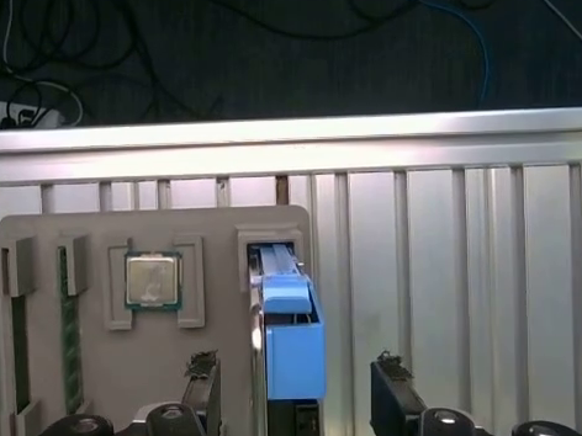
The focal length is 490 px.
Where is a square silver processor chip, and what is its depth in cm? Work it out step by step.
Location: (152, 280)
Edge pixels: (125, 280), (180, 280)
Apparent size = 180 - 125 = 55 px
Real size ≈ 3.5 cm
Distance = focal length × real size / apparent size = 490 × 3.5 / 55 = 31.2 cm
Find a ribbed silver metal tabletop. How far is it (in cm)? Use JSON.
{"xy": [470, 254], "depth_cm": 32.6}
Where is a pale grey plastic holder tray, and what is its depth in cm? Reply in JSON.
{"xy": [225, 232], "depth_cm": 32.0}
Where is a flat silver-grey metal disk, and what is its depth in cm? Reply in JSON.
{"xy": [287, 333], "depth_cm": 17.0}
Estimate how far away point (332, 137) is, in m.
0.325
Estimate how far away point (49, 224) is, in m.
0.319
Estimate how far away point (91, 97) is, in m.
1.131
